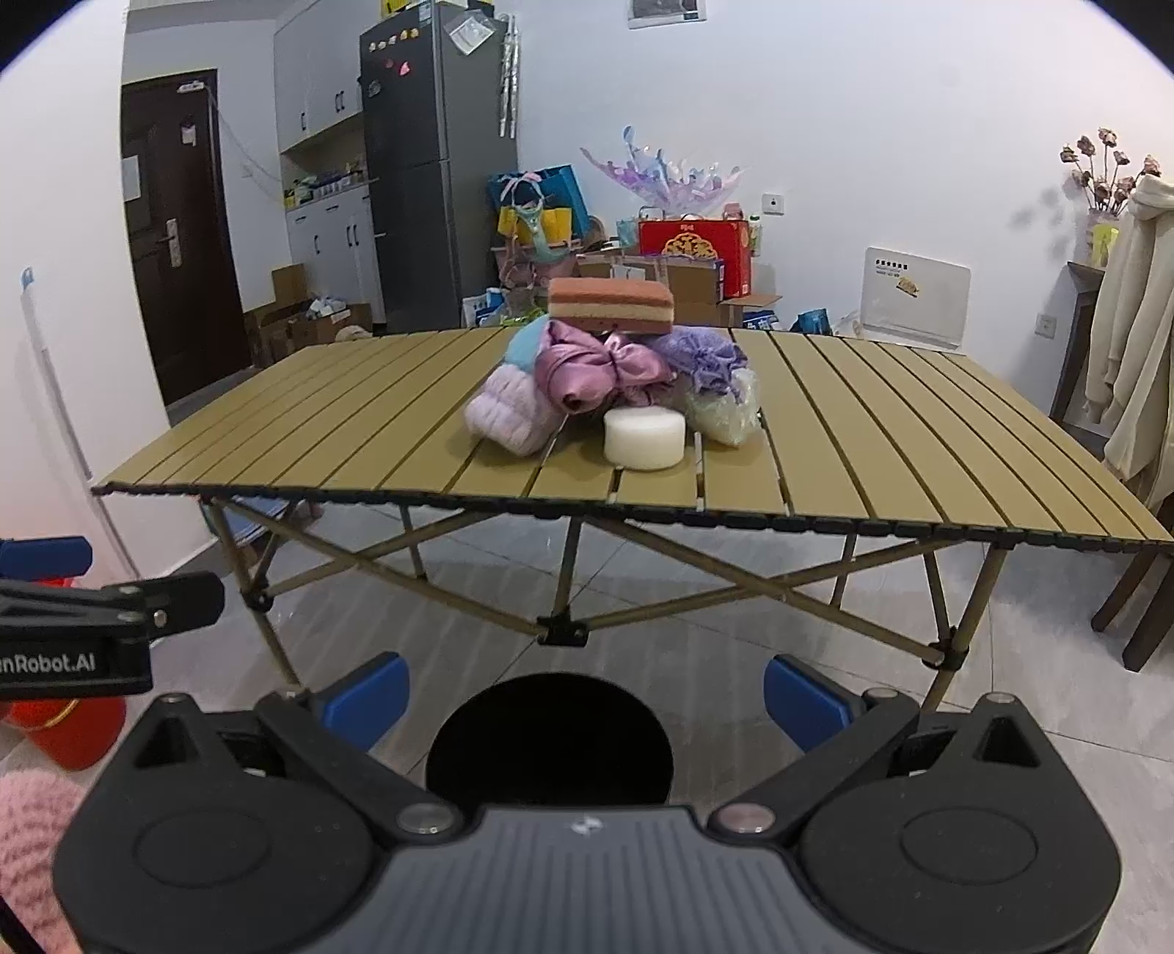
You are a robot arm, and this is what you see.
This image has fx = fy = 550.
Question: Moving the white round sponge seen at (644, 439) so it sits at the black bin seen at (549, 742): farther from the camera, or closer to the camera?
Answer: Farther.

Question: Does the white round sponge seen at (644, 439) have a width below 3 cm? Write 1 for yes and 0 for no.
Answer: 0

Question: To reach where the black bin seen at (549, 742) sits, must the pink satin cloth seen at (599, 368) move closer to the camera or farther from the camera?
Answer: Farther.

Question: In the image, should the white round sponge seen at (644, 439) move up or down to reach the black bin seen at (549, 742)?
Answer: Down.

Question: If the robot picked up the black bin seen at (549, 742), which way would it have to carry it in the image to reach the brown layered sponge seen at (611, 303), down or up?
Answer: Up.

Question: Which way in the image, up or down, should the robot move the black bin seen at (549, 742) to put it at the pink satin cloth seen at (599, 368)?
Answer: Up.

